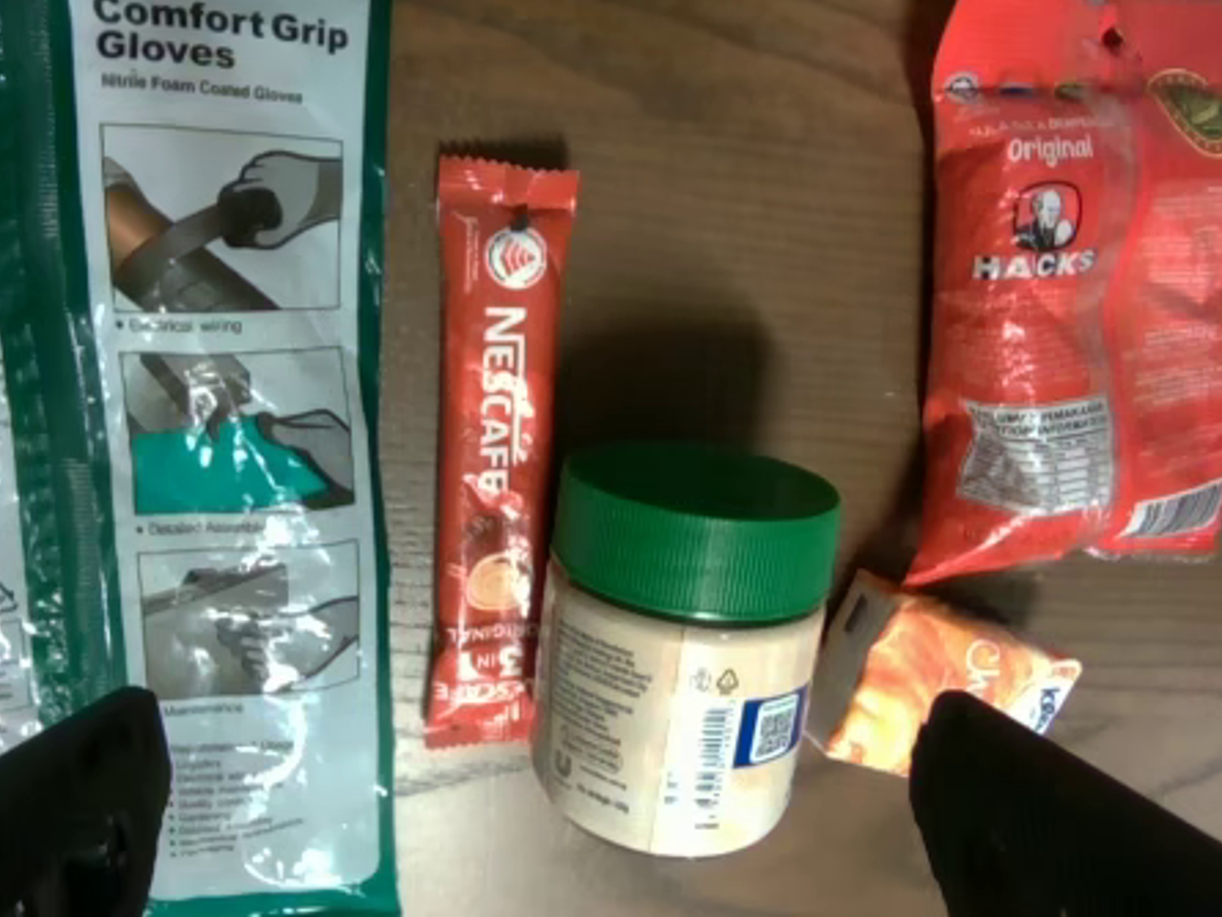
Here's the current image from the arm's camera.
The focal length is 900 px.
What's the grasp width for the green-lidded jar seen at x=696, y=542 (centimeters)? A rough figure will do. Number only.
6

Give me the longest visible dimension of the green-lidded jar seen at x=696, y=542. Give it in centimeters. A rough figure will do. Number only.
10

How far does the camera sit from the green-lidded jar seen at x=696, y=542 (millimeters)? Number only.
183

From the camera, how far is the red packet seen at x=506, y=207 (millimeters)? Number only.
210

